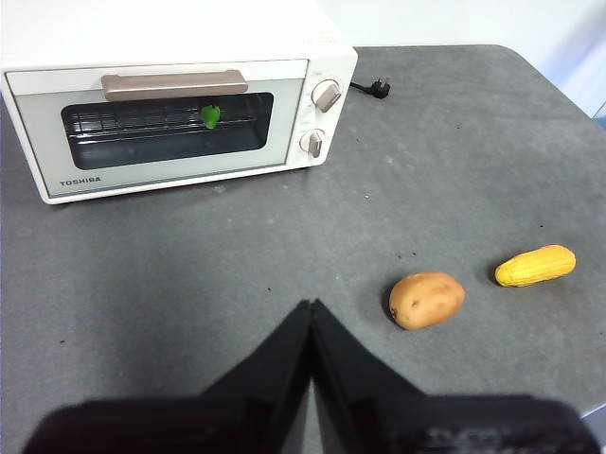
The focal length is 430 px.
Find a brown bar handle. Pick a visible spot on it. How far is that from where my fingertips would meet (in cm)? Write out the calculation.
Where the fingertips would meet: pixel (313, 330), depth ≈ 12.3 cm
Brown bar handle: pixel (225, 82), depth ≈ 42.4 cm
Ahead = object depth - fingertip depth = 42.4 - 12.3 = 30.1 cm
Right of the fingertips ≈ -8.4 cm
Down from the fingertips ≈ -17.2 cm
Straight-line distance = √(ahead² + right² + down²) = √(30.1² + (-8.4)² + (-17.2)²) = 35.7 cm
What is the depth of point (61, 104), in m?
0.40
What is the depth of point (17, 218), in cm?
50.1
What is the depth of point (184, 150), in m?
0.52
